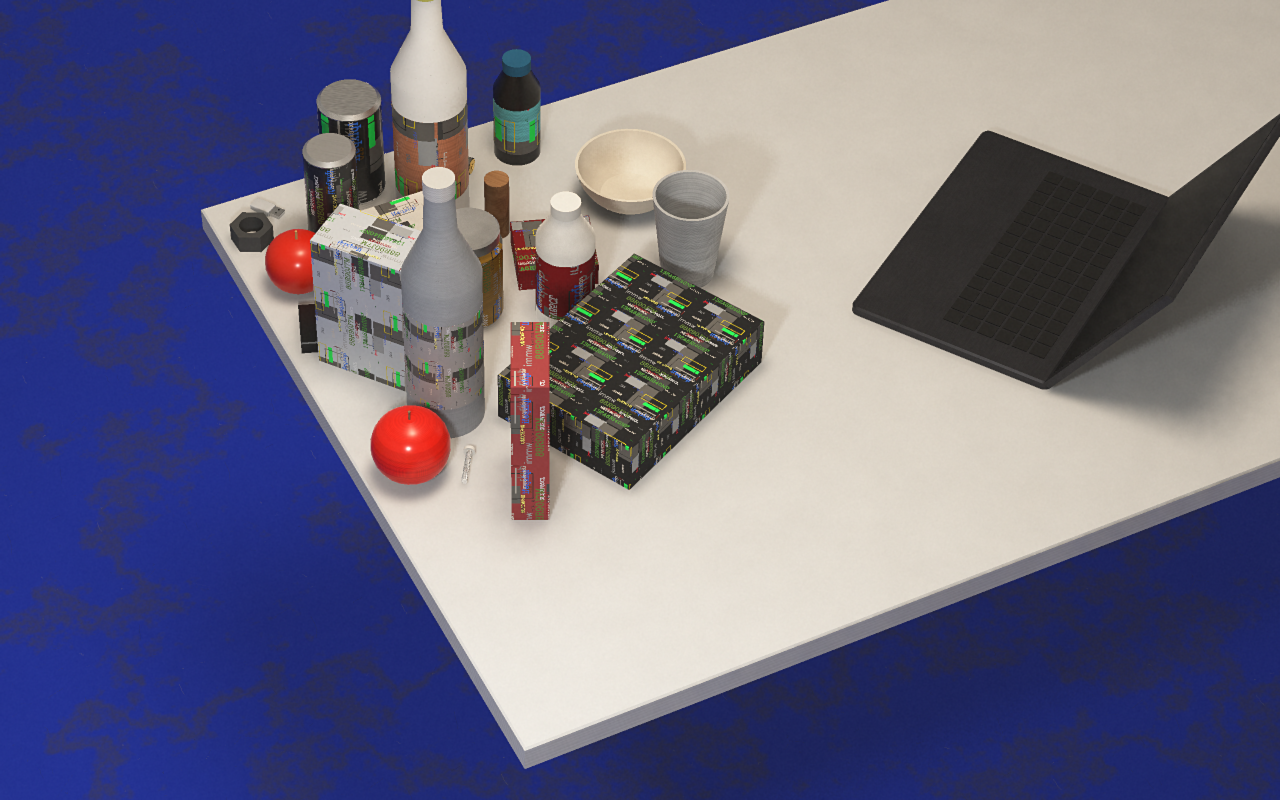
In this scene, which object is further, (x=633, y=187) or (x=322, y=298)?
(x=633, y=187)

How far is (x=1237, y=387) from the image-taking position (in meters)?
2.931

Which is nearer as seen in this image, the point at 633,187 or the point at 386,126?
the point at 633,187

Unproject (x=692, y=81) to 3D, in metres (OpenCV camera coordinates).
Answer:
(0.058, -0.350, 3.245)

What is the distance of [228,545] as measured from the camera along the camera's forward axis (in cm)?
374.1

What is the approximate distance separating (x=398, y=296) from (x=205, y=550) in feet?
3.352

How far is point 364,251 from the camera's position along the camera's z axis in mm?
2800

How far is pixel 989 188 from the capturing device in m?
3.114

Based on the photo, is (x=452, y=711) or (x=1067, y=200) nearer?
(x=1067, y=200)

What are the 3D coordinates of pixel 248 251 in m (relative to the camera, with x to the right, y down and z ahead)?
(-0.402, -0.153, 3.034)

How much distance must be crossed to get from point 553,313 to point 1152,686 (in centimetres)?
107.1

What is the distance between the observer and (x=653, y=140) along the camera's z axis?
3.118 meters

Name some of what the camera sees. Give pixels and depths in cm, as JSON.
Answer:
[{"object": "nut", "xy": [251, 225], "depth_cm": 305.1}]

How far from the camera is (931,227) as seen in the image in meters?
3.069

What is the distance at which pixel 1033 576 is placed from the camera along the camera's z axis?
3.738 metres

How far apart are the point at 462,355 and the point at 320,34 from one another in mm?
1789

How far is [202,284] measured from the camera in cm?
407.7

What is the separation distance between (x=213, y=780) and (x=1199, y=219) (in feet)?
4.450
